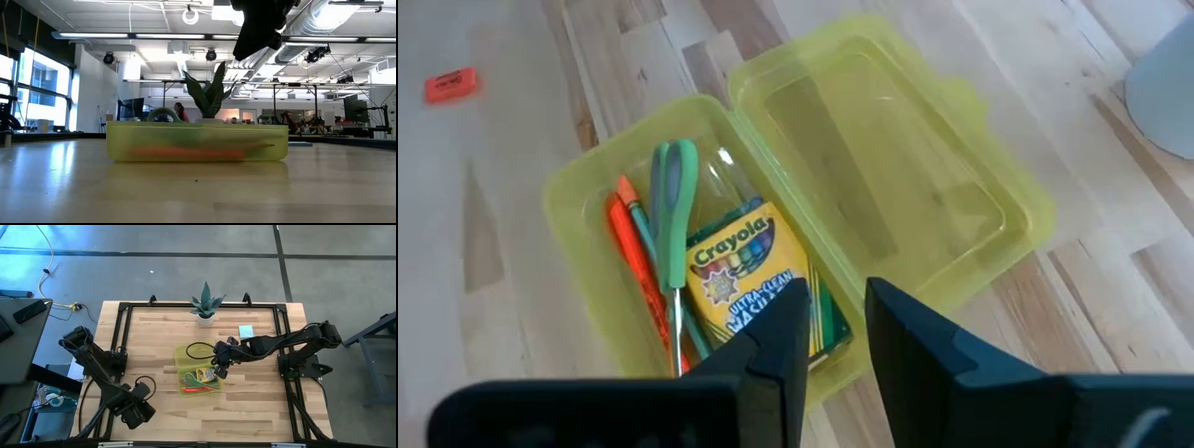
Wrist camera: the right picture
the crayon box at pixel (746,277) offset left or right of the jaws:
left 5cm
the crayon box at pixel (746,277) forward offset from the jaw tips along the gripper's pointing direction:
13cm
